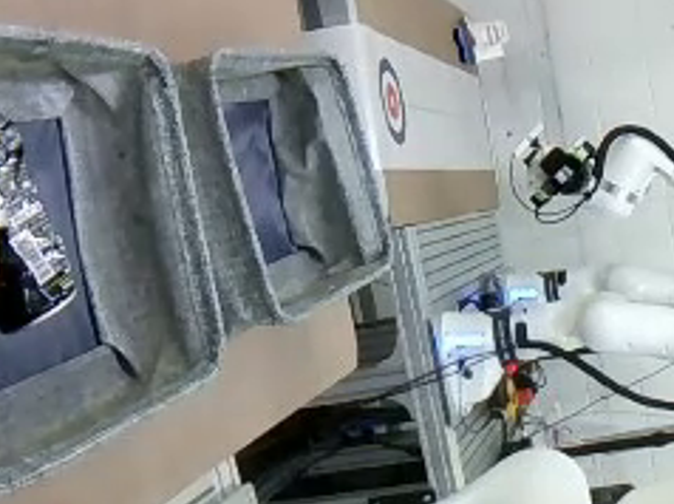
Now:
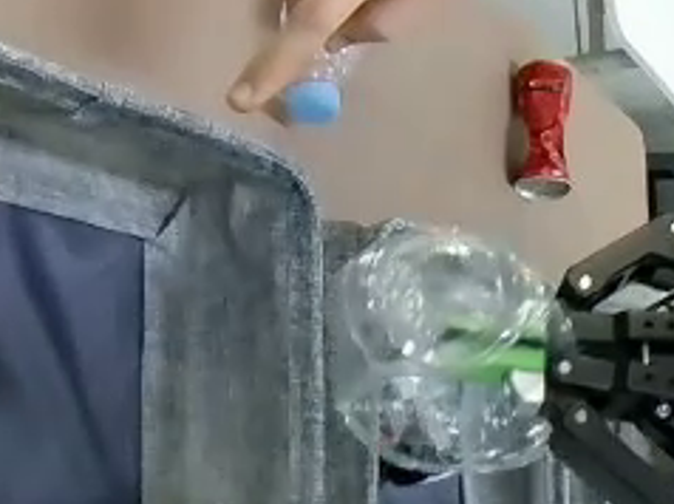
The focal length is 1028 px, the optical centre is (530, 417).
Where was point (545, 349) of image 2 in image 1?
moved
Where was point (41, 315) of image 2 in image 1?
out of view
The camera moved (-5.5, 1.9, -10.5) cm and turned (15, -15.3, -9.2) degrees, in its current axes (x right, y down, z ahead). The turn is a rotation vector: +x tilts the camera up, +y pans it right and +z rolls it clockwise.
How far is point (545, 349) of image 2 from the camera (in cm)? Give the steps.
Match in image 1: it moved, so can't triangulate
Estimated depth: about 36.6 cm
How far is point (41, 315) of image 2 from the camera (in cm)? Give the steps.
Match in image 1: out of view, so can't triangulate
Estimated depth: about 43.4 cm
